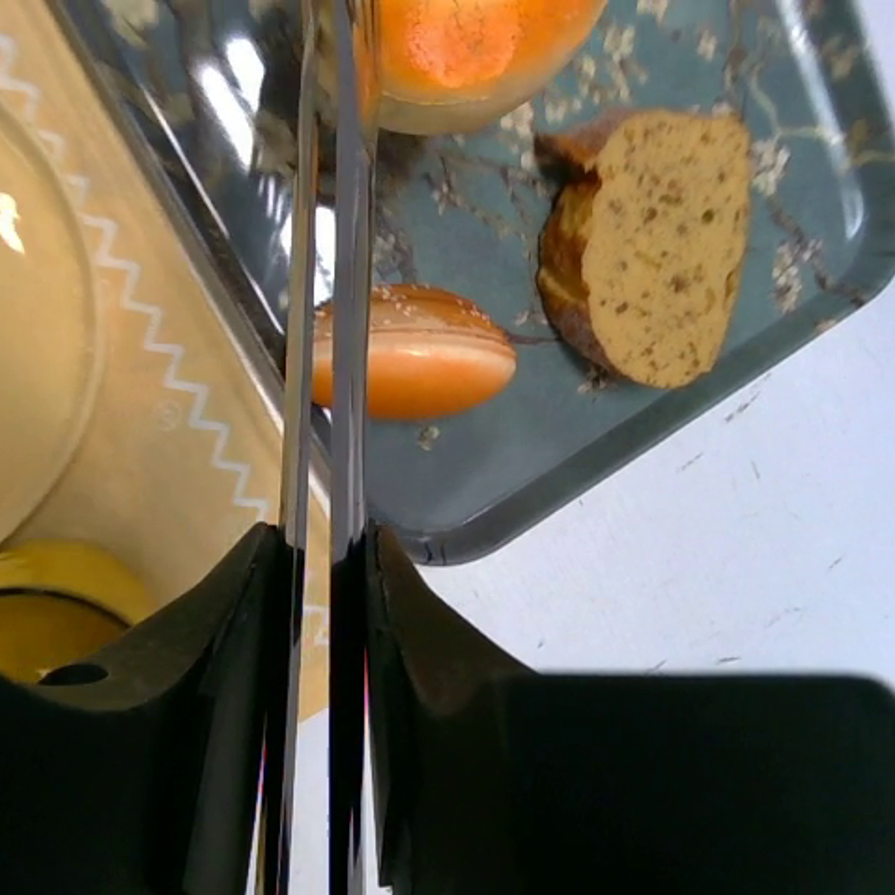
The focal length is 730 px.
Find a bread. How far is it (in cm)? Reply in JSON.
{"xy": [645, 232], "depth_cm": 29.5}
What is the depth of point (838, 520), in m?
0.379
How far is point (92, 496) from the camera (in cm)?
27.6
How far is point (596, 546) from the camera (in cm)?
34.2
